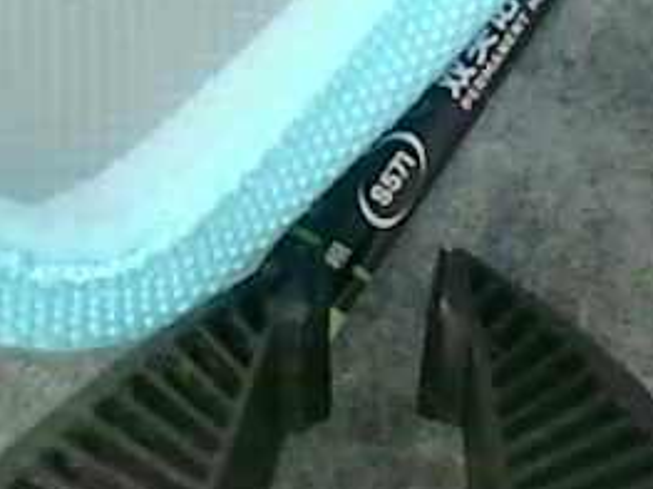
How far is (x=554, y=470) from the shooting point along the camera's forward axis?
9.8 centimetres

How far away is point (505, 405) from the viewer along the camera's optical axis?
0.107 m

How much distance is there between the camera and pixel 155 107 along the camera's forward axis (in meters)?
0.137

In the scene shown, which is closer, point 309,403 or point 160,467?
point 160,467

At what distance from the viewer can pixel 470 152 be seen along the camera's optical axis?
13.9 centimetres

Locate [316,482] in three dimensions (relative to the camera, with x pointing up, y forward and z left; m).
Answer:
(-0.029, 0.140, 0.001)

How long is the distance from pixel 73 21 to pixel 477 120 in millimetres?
51

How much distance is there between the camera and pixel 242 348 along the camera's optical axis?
0.118m

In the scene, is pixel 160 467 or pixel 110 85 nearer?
pixel 160 467

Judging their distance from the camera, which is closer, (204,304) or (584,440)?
(584,440)

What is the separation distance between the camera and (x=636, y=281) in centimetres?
14.2

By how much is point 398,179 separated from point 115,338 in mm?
38

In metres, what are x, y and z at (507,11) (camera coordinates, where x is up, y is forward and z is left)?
(0.029, 0.136, -0.022)

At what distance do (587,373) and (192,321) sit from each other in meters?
0.041

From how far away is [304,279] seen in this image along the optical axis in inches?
4.93

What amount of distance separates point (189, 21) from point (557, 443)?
69 mm

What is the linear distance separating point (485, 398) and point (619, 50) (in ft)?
0.182

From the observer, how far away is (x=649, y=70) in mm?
141

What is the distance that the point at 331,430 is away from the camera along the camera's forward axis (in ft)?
0.460

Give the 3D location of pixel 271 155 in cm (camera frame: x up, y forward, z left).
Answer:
(0.9, 11.6, 0.6)

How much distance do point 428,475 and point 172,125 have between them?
53mm
